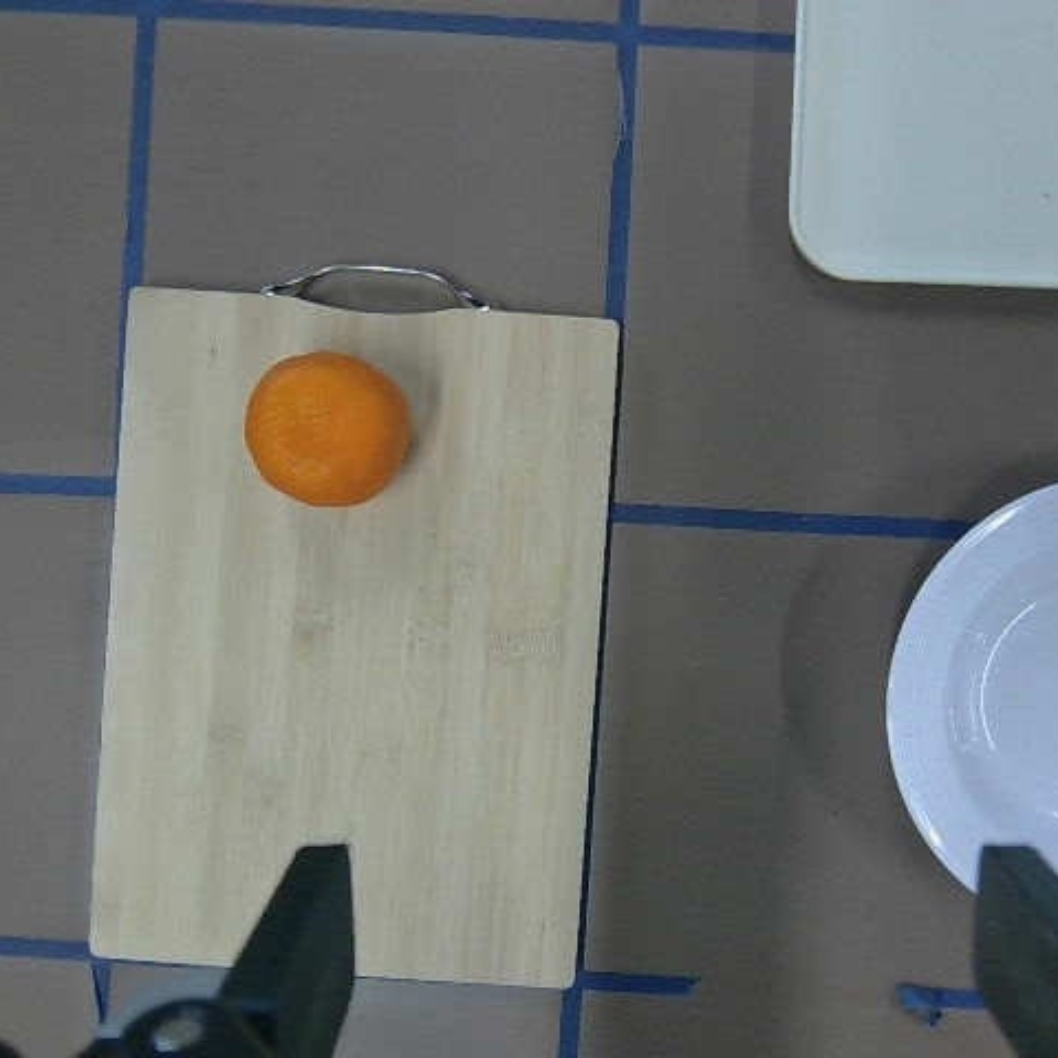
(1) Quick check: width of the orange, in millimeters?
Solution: approx. 71 mm
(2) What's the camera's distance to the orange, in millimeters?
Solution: approx. 441 mm
